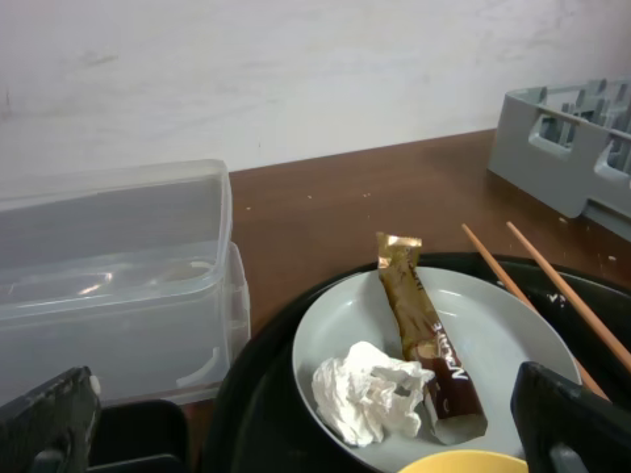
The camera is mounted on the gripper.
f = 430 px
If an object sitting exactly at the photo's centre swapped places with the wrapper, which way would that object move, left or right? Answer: right
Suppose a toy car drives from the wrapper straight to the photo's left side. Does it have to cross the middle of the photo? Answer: yes
